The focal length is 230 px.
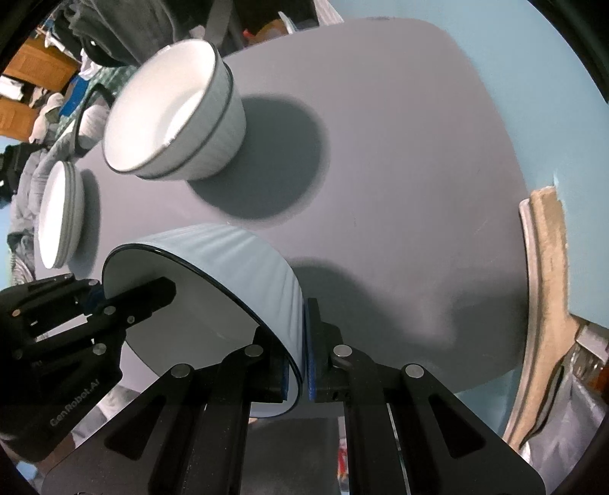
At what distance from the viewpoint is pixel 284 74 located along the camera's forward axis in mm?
190

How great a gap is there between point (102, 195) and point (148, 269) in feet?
0.872

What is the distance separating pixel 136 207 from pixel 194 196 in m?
0.096

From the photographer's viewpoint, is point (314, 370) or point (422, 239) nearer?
point (314, 370)

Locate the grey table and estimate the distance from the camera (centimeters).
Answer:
(400, 152), 16.9 centimeters

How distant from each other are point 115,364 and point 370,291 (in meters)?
0.178

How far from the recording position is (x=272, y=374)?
72 mm

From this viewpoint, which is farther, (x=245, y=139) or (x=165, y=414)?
(x=245, y=139)

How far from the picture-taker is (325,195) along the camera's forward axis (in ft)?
0.607

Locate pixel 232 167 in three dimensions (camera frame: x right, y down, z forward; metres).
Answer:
(-0.058, -0.074, 0.202)

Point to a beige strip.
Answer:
(548, 267)

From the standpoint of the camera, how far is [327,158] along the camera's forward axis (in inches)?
7.23

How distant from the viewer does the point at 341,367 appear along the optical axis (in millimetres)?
75

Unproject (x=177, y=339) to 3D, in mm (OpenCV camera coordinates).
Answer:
(-80, 62, 135)

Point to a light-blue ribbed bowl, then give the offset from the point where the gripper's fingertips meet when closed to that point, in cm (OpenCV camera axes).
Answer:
(228, 259), offset (-2.7, -3.2, -4.1)

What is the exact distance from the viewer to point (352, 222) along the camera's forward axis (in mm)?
181

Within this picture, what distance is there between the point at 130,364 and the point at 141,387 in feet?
0.131

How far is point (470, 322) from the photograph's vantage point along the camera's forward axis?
0.157m

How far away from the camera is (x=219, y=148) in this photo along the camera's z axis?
0.497ft

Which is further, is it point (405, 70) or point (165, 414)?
point (405, 70)
